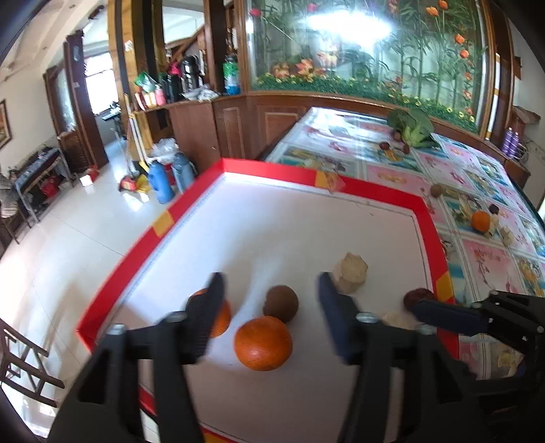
Q1. So which is further, the point at (195, 75) or the point at (407, 144)?
(A) the point at (195, 75)
(B) the point at (407, 144)
A1. A

Q2. Report the point-to-point distance between the point at (255, 273) and the point at (133, 282).
(A) 11 cm
(B) 16 cm
A2. A

Q3. Is the point at (133, 282) less than 7 cm out from the lens?
(A) Yes
(B) No
A3. B

Q4. what's the real distance the point at (150, 199) to the point at (407, 144)
(A) 180 cm
(B) 126 cm
A4. A

